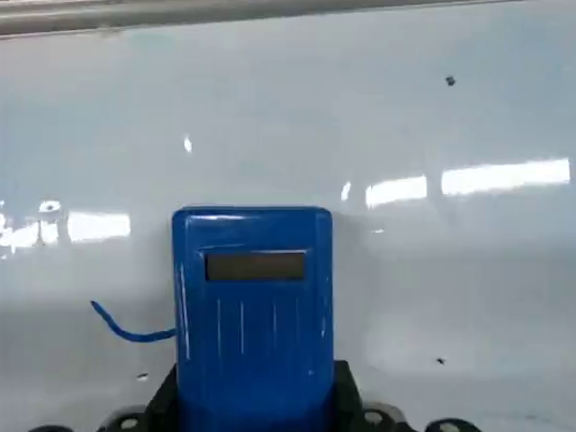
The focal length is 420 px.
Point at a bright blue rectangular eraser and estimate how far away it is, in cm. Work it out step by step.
Pixel: (253, 266)
Edges: (178, 346), (331, 345)
Size in pixels = sqrt((331 - 178)^2 + (346 - 345)^2) = 153 px
Actual size: about 4.6 cm
Depth = focal length * actual size / size in pixels = 420 * 4.6 / 153 = 12.6 cm
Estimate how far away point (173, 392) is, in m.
0.125
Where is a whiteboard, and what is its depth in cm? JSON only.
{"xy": [458, 134], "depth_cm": 17.0}
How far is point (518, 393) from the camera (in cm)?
16.4
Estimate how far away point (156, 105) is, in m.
0.172
